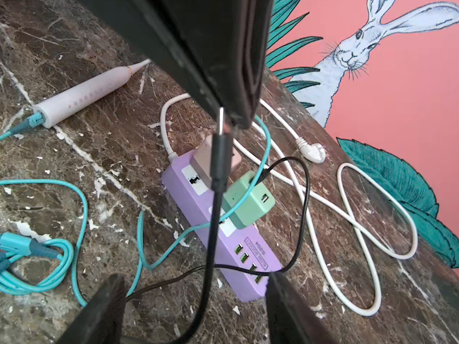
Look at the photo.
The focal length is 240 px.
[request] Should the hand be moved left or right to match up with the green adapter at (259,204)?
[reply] Right
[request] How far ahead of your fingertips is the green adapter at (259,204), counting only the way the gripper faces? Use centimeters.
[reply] 12.1 centimeters
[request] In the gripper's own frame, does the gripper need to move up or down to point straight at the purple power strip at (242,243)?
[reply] Down
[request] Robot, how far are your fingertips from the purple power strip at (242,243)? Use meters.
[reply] 0.175 meters
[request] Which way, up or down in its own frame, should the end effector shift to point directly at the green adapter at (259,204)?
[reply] Down
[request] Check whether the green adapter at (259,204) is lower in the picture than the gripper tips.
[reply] No
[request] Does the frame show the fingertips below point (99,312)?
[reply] No
